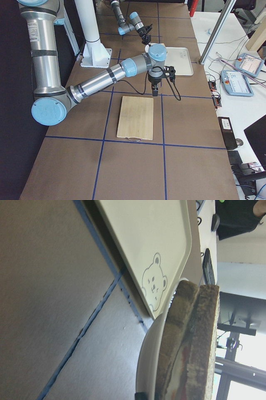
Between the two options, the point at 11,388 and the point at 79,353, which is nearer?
the point at 11,388

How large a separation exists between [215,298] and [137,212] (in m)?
0.209

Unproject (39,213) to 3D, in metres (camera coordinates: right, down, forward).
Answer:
(-0.087, -0.081, 0.179)

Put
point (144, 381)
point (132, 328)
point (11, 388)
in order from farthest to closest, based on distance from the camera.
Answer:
point (132, 328) > point (11, 388) > point (144, 381)

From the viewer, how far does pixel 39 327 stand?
0.196 meters

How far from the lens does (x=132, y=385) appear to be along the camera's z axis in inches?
15.58

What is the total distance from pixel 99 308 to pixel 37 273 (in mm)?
103

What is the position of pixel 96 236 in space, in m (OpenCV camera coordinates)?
(-0.047, -0.082, 0.244)

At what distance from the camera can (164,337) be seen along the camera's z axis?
0.540 ft

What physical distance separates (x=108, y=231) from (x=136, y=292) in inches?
4.88

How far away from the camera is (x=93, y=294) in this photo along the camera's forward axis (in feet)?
0.838

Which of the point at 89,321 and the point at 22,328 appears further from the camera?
the point at 89,321

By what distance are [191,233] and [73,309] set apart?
1.526ft

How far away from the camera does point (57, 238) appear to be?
0.199 metres

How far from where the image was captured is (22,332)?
0.182 metres

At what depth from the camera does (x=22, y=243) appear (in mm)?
171

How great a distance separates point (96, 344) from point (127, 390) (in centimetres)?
16.0

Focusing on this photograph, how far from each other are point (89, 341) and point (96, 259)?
11.1cm

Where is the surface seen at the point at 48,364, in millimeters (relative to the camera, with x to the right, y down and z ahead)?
(-93, 69, 212)

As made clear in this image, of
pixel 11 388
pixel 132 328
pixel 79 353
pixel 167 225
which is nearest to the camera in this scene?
pixel 11 388

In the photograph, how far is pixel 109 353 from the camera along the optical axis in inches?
12.16

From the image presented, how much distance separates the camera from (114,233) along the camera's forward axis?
0.252m
